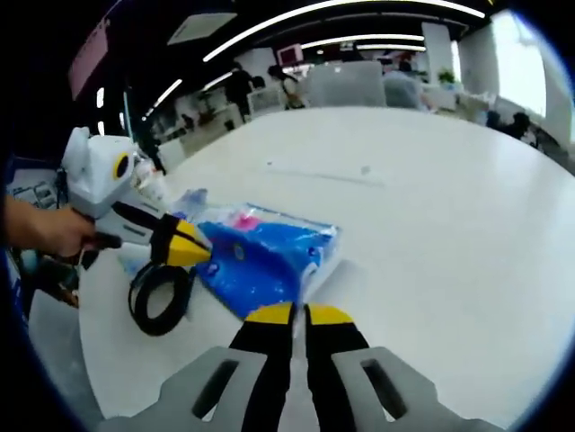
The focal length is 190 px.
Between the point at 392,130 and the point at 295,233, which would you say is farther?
the point at 392,130

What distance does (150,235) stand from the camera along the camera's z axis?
0.477ft

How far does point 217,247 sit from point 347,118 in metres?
0.582

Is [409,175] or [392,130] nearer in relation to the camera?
[409,175]

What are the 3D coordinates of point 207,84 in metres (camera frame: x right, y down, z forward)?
(-2.418, -3.664, 3.803)

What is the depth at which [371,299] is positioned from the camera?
0.476 feet

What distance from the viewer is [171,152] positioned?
5.246ft

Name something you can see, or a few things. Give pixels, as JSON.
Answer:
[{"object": "black ring", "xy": [160, 297]}]

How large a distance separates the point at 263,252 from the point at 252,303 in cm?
4.5

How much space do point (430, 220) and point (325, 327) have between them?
0.190 meters

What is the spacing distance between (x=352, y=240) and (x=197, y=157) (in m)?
0.689

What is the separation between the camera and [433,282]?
0.446 ft

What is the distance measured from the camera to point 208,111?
13.880 ft

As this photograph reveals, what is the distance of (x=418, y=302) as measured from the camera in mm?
128

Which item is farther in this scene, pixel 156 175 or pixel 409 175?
pixel 156 175

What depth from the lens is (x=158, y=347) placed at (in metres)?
0.135

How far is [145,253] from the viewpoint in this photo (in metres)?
0.132

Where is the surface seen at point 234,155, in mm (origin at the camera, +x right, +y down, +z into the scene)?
(-178, -184, 508)
